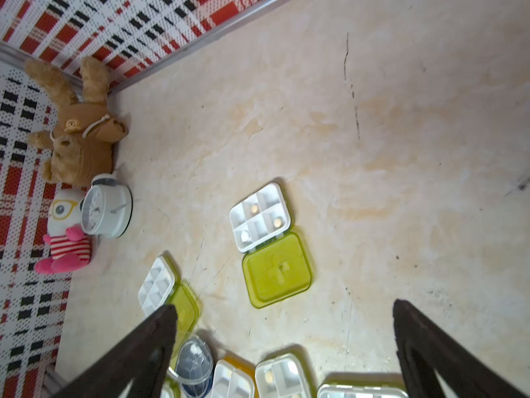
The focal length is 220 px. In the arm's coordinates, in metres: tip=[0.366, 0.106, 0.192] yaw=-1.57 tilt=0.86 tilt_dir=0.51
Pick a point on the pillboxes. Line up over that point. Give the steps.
Pillboxes: pixel (260, 217)
Spot straight below the gripper: (361, 285)
Error right in the picture: about -0.126 m
Error up in the picture: about 0.077 m
Picture right, in the arm's axes = (cos(yaw), sin(yaw)) = (cos(-1.57), sin(-1.57)) = (0.001, -1.000)
Picture up, in the arm's axes = (-sin(yaw), cos(yaw)) = (1.000, 0.001)
Move = error right * picture right + error up * picture up = -0.126 * (0.001, -1.000) + 0.077 * (1.000, 0.001) = (0.077, 0.126) m
Goal = tip + move = (0.366, 0.106) + (0.077, 0.126) = (0.443, 0.232) m
Length of the move = sqrt(0.077^2 + 0.126^2) = 0.148 m
Lined up already (within 0.02 m)? 0.148 >= 0.02, so no
